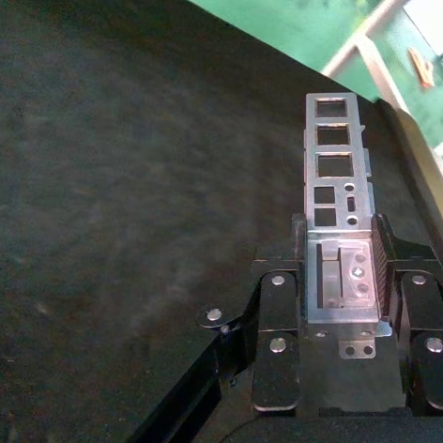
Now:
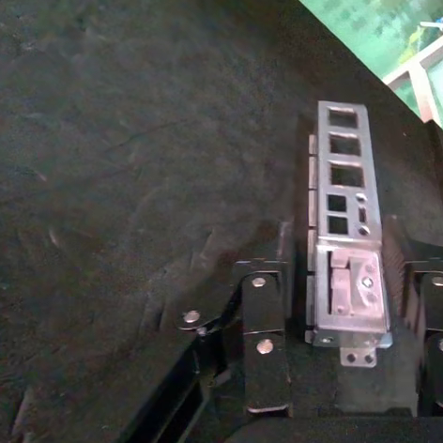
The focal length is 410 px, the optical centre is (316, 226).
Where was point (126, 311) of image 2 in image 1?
[118, 353]
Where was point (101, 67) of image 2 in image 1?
[48, 145]
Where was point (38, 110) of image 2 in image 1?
[2, 202]
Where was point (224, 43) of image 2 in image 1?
[156, 87]
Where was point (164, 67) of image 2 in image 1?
[105, 127]
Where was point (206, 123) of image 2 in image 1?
[155, 168]
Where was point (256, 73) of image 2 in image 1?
[193, 106]
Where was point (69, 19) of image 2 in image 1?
[8, 110]
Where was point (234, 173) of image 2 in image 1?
[190, 206]
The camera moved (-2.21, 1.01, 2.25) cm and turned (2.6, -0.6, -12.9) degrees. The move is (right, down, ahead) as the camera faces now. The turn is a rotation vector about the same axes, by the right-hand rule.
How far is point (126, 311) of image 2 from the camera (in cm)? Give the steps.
Same point in image 1: (118, 353)
Lens distortion: small
With the camera's turn undone = (118, 353) rotated by (-2.6, 0.6, 12.9) degrees = (95, 325)
Parallax in x = 95 - 126 = -31 px
Pixels from centre = 95 - 316 = -221 px
Depth = (focal length · move right - pixels from centre · move ahead) / parallax = (410 · (-2.21) - (-221) · 2.25) / (-31) = (-906.1 - (-497.25)) / (-31) = -408.85 / (-31) = 13.2 cm
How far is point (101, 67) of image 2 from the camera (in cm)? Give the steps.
Same point in image 1: (48, 145)
Lens distortion: small
With the camera's turn undone = (48, 145) rotated by (-2.6, 0.6, 12.9) degrees = (79, 108)
Parallax in y = 108 - 67 = 41 px
Pixels from centre = 108 - 226 = -118 px
Depth = (focal length · move down - pixels from centre · move ahead) / parallax = (410 · 1.01 - (-118) · 2.25) / 41 = (414.1 - (-265.5)) / 41 = 679.6 / 41 = 16.6 cm
